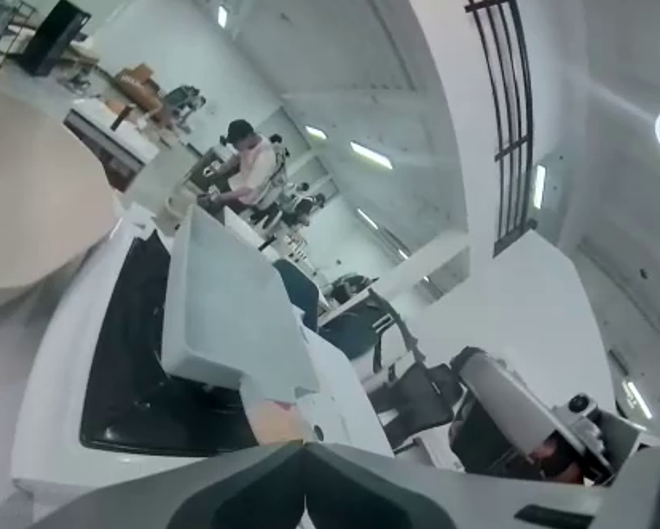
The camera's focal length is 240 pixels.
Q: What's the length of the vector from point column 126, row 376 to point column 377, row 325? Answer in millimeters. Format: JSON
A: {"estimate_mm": 2234}
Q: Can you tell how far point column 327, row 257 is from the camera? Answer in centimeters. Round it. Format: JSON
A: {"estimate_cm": 588}
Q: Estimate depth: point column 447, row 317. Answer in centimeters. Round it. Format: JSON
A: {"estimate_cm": 308}
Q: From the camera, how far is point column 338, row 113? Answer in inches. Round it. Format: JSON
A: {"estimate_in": 169}
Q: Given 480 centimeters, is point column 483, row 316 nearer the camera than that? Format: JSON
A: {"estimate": true}
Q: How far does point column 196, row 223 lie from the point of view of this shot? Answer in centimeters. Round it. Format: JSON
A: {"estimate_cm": 24}
